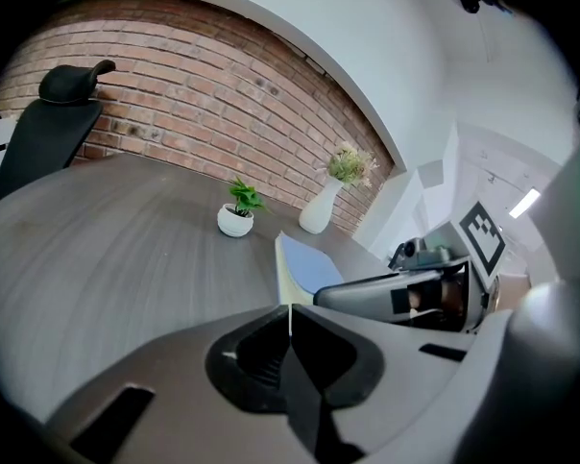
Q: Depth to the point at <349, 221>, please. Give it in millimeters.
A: 1094 millimeters
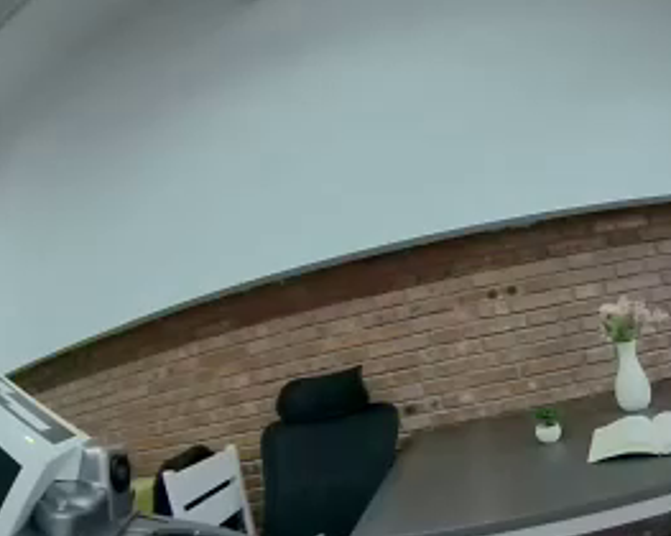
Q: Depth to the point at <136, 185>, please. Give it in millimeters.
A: 1706 millimeters
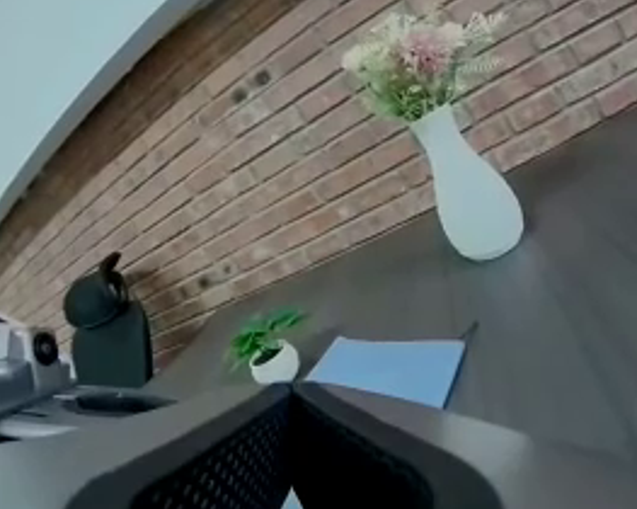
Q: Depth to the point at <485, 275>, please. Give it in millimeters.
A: 430 millimeters
